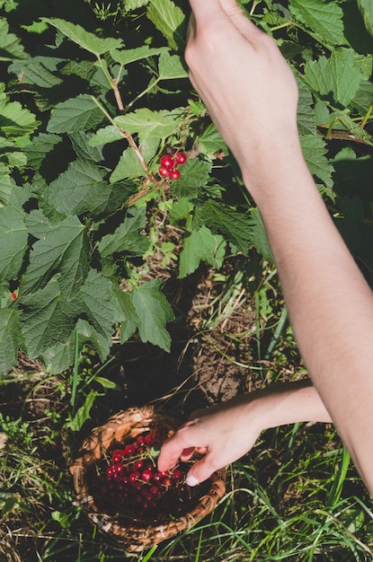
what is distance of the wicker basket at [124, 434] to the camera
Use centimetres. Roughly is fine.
approximately 120 cm
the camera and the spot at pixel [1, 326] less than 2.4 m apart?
yes
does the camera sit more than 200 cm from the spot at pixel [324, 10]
no
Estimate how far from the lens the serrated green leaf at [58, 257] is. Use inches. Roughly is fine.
approximately 38 in
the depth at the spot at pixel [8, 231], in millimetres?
approximately 986 mm
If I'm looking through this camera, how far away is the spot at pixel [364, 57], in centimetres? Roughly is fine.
approximately 99 cm
